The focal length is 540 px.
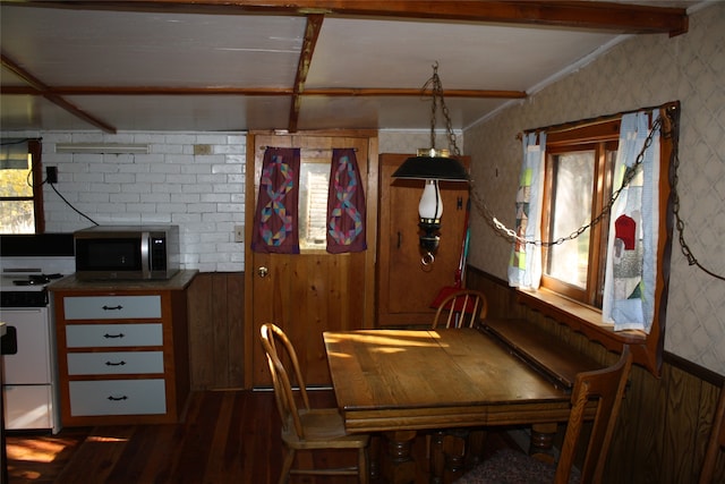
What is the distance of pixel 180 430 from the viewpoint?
3.53 metres

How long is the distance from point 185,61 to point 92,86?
72cm

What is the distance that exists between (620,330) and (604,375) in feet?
1.64

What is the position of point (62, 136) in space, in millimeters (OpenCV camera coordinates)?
(-2231, -784, 4031)

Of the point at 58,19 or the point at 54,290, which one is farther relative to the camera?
the point at 54,290

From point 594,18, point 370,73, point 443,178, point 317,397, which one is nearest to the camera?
point 594,18

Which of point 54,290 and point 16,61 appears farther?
point 54,290

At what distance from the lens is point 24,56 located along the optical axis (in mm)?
2180

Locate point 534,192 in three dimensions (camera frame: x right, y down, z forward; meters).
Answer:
(0.90, -0.26, 2.85)

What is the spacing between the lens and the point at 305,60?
7.39 ft

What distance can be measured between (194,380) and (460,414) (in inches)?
111

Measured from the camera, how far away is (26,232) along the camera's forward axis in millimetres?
4031

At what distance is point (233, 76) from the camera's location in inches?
101

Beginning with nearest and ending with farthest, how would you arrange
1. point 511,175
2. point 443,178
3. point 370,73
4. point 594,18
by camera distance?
point 594,18 → point 443,178 → point 370,73 → point 511,175

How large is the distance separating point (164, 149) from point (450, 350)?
273cm

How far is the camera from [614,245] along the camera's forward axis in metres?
2.15

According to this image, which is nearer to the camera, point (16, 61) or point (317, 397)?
point (16, 61)

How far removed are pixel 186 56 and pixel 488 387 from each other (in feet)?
5.97

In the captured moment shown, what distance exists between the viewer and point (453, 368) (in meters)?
2.36

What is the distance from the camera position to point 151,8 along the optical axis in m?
1.67

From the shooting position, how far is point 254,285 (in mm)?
4172

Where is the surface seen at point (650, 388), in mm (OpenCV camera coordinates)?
(1118, 567, 2100)

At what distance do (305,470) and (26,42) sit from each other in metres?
2.18
